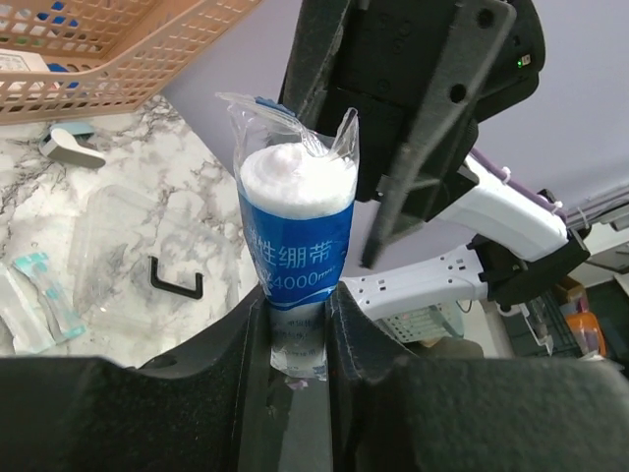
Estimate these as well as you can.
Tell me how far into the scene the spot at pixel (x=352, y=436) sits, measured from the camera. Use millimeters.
Approximately 60 mm.

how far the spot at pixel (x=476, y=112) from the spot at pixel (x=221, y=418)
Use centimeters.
Approximately 27.4 cm.

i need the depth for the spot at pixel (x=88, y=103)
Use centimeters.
Approximately 46.1 cm.

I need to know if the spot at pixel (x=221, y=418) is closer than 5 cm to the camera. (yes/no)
No.

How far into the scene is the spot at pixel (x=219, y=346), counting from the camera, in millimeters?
Approximately 84 mm.

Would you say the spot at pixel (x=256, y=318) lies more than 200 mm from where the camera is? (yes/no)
No.

